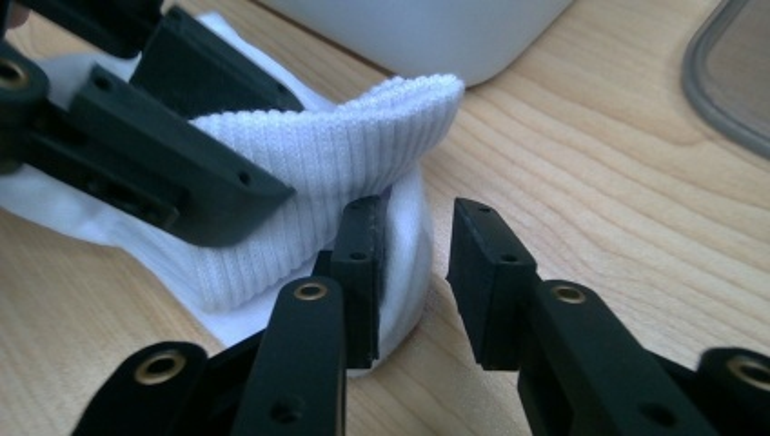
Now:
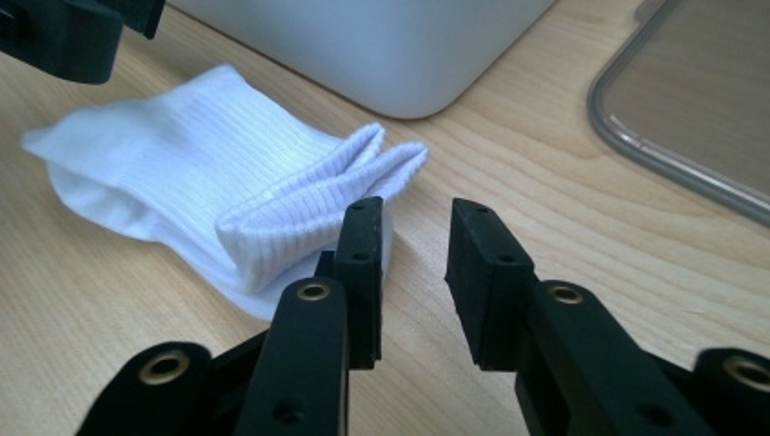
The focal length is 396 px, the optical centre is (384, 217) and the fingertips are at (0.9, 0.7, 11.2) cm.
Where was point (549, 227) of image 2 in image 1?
[641, 238]
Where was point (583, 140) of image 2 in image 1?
[679, 121]
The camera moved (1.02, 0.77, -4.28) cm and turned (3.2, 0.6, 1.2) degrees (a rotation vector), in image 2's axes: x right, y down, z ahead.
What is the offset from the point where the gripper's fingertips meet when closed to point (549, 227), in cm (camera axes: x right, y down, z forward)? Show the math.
In image 1: (641, 238)
Lens distortion: small
Without the rotation = (641, 238) rotated by (-3.2, -0.6, -1.2) degrees = (637, 255)
Parallax in x = 637 − 549 = 88 px
Pixels from centre = 637 − 384 = 253 px
Depth = (focal length × move right − pixels from centre × move ahead) / parallax = (396 × 1.02 − 253 × (-4.28)) / 88 = (403.92 − (-1082.84)) / 88 = 1486.76 / 88 = 16.9 cm
Right of the camera = (x − centre x) × depth / focal length = (549 − 384) × 16.9 / 396 = 7.0 cm
Down from the camera = (y − centre y) × depth / focal length = (227 − 217) × 16.9 / 396 = 0.4 cm
From the fingertips = (right, down, depth) − fingertips = (7.0, 0.4, 16.9) − (0.9, 0.7, 11.2) = (6.1, -0.3, 5.7) cm
If I closed now, would that point be between the fingertips? no
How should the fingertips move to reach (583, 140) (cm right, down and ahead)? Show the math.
In image 1: (679, 121)
Lens distortion: small
Without the rotation = (679, 121) rotated by (-3.2, -0.6, -1.2) degrees = (667, 139)
Parallax in x = 667 − 583 = 84 px
Pixels from centre = 667 − 384 = 283 px
Depth = (focal length × move right − pixels from centre × move ahead) / parallax = (396 × 1.02 − 283 × (-4.28)) / 84 = (403.92 − (-1211.24)) / 84 = 1615.16 / 84 = 19.2 cm
Right of the camera = (x − centre x) × depth / focal length = (583 − 384) × 19.2 / 396 = 9.6 cm
Down from the camera = (y − centre y) × depth / focal length = (140 − 217) × 19.2 / 396 = -3.7 cm
From the fingertips = (right, down, depth) − fingertips = (9.6, -3.7, 19.2) − (0.9, 0.7, 11.2) = (8.7, -4.4, 8.0) cm
If I closed now, would that point be between the fingertips? no
